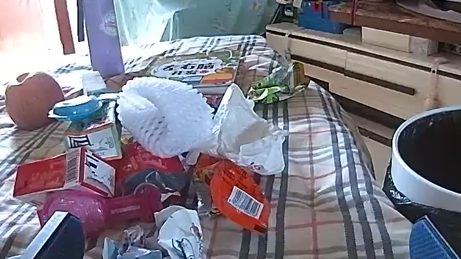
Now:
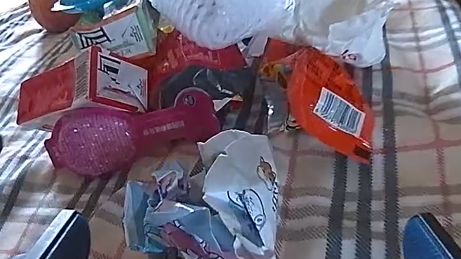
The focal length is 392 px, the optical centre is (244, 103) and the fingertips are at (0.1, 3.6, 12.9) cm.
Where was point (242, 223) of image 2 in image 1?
out of view
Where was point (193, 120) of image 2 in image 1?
[146, 205]
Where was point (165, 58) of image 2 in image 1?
[128, 161]
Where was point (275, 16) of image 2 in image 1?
[205, 138]
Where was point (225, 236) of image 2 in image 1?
out of view
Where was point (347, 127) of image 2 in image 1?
[250, 212]
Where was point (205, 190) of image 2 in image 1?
[159, 238]
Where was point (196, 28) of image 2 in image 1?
[152, 143]
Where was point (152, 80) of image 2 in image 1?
[118, 176]
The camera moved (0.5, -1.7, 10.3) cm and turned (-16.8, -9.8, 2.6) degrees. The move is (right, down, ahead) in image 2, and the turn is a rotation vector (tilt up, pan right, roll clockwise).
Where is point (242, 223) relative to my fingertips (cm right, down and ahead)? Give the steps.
Same point in image 1: out of view, so can't triangulate
Estimated depth ≈ 13.5 cm
Right of the camera ≈ 0.0 cm
Down from the camera ≈ 4.3 cm
Offset = (right, down, depth) − fingertips = (0.0, 4.3, 13.5) − (0.1, 3.6, 12.9) = (-0.1, 0.7, 0.6) cm
Between the fingers? yes
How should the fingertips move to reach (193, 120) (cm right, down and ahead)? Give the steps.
Same point in image 1: (146, 205)
Lens distortion: too large to triangulate
Estimated depth ≈ 21.7 cm
Right of the camera = (x − centre x) × depth ÷ focal length = (193 − 244) × 21.7 ÷ 392 = -2.8 cm
Down from the camera = (y − centre y) × depth ÷ focal length = (120 − 103) × 21.7 ÷ 392 = 0.9 cm
Offset = (right, down, depth) − fingertips = (-2.8, 0.9, 21.7) − (0.1, 3.6, 12.9) = (-2.9, -2.7, 8.8) cm
Between the fingers? no
